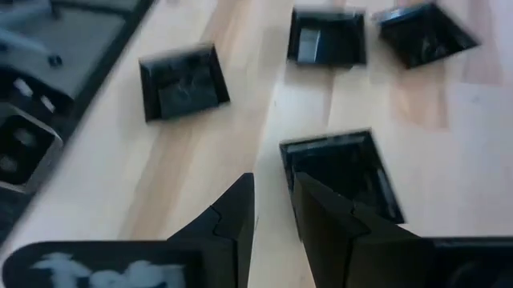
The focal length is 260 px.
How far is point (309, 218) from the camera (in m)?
0.090
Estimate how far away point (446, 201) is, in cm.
16.8
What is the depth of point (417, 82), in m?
0.209
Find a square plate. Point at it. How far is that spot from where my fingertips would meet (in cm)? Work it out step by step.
Where the fingertips would meet: at (279, 187), depth ≈ 10.9 cm
Square plate: at (184, 85), depth ≈ 20.8 cm
Forward = object depth - fingertip depth = 20.8 - 10.9 = 9.9 cm
Right of the fingertips ≈ -6.6 cm
Down from the fingertips ≈ -6.5 cm
Straight-line distance = √(forward² + right² + down²) = √(9.9² + (-6.6)² + (-6.5)²) = 13.6 cm
